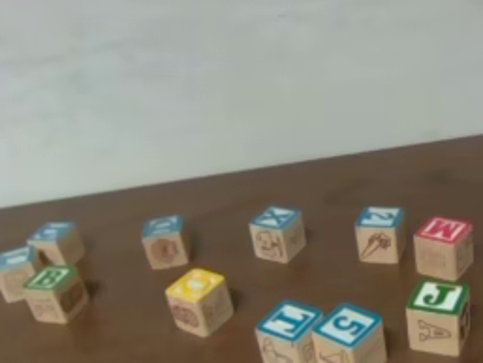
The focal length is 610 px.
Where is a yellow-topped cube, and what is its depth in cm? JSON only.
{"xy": [200, 298], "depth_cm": 38.5}
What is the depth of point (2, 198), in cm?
64.1
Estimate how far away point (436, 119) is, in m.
0.610
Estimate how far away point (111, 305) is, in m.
0.448
